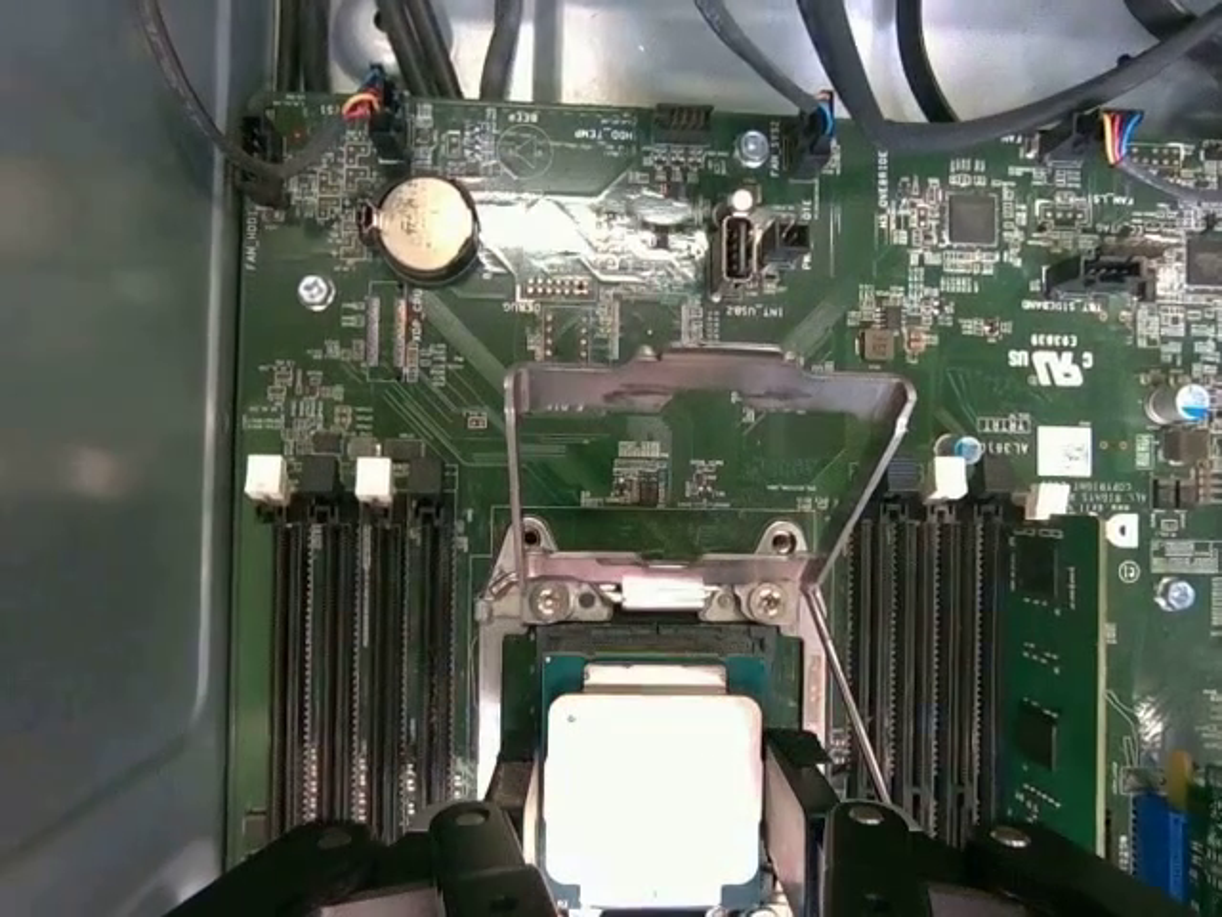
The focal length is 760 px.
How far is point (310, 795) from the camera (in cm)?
16.0
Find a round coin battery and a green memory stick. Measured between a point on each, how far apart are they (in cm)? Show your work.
Round coin battery: at (424, 228), depth: about 16.0 cm
Green memory stick: at (1051, 690), depth: about 15.1 cm
Difference across the image: about 16.0 cm
Depth difference = 16.0 - 15.1 = 0.9 cm
Straight-line distance = sqrt(difference across the image^2 + depth difference^2) = sqrt(16.0^2 + 0.9^2) = 16.0 cm
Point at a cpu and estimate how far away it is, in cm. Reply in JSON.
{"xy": [653, 784], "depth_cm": 15.0}
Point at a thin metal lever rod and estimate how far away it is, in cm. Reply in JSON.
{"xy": [852, 709], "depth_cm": 16.8}
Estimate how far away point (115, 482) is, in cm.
12.3
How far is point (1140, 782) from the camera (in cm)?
17.4
